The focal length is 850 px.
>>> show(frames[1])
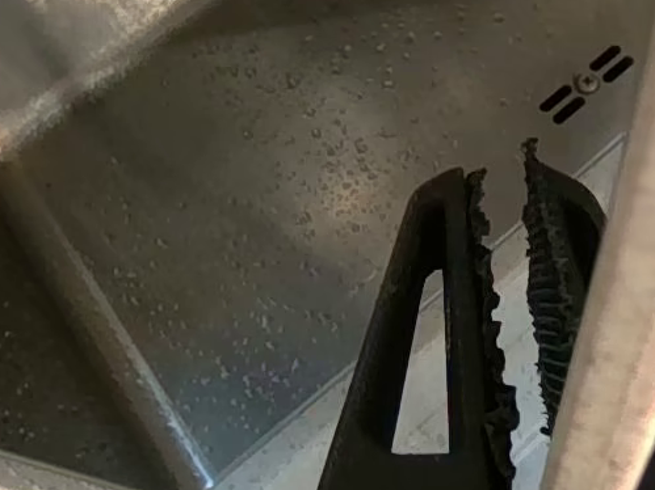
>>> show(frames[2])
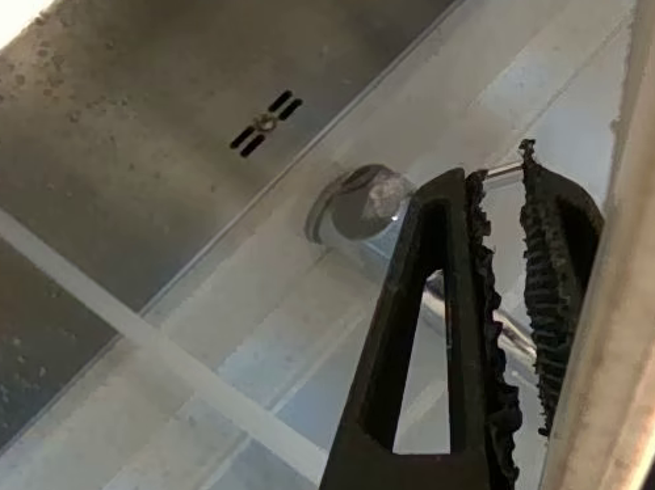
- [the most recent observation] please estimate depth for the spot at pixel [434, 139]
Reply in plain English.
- I'd estimate 58 centimeters.
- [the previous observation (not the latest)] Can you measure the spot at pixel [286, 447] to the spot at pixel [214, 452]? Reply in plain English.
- Straight line: 3 centimeters.
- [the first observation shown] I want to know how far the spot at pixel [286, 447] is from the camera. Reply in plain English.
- Depth: 35 centimeters.
